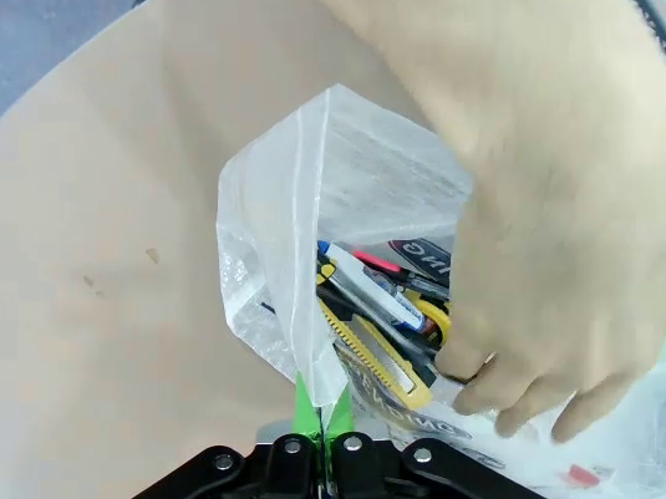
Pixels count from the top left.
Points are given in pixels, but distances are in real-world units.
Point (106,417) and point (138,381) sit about 46 mm from each other.
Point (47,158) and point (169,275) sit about 149 mm from each other.
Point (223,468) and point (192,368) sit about 276 mm from each other.
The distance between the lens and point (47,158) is 323 mm.
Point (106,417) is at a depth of 332 mm.
